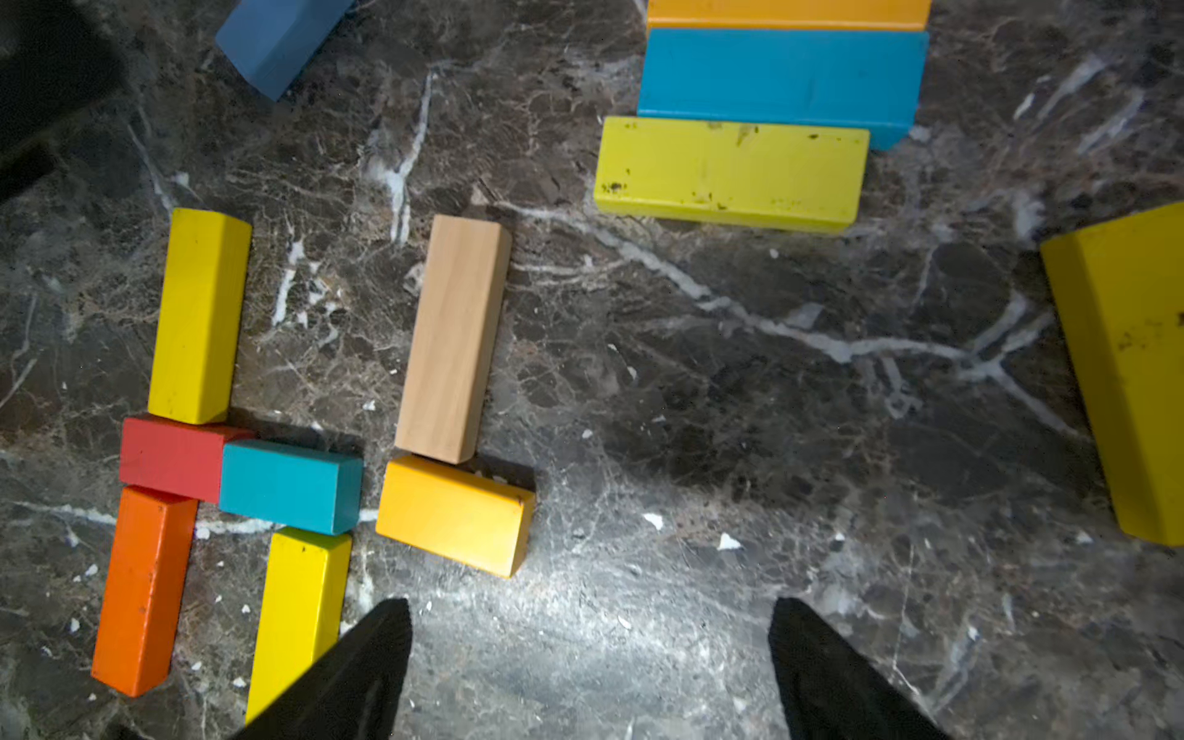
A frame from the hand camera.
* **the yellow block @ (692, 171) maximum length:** 9 centimeters
